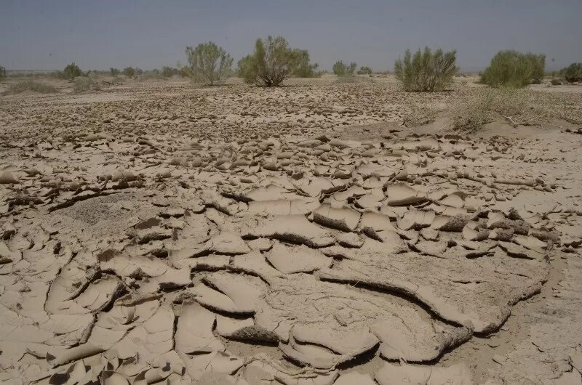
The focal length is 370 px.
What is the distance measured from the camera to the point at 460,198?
3.00 m

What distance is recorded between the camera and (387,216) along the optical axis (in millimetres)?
2707

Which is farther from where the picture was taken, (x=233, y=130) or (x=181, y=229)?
(x=233, y=130)

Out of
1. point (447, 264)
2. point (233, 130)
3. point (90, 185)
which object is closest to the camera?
point (447, 264)

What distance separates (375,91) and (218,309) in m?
11.2

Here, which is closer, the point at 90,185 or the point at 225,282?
the point at 225,282

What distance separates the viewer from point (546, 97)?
933cm

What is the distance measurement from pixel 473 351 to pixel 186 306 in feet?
4.30

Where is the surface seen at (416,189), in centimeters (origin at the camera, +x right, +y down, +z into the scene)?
(106, -2, 317)

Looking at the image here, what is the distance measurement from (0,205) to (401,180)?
11.0 feet

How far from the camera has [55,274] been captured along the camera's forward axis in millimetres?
2119

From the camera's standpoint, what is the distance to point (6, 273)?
213cm

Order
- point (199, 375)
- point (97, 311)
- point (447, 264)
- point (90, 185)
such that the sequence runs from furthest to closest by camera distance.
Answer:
point (90, 185), point (447, 264), point (97, 311), point (199, 375)

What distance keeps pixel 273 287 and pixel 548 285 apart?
4.80ft

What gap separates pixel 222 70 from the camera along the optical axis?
1922 cm

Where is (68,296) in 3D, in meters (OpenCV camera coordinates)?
(-1.15, 0.53, 1.93)

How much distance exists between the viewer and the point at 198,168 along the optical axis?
382cm

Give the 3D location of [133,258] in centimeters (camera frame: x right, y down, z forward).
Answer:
(-94, 39, 224)

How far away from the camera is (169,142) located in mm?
5031

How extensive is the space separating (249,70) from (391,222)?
14710 millimetres

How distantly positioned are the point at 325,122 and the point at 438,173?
3.14 metres

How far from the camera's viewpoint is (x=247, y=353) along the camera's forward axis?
1588 millimetres

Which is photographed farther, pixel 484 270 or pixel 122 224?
pixel 122 224
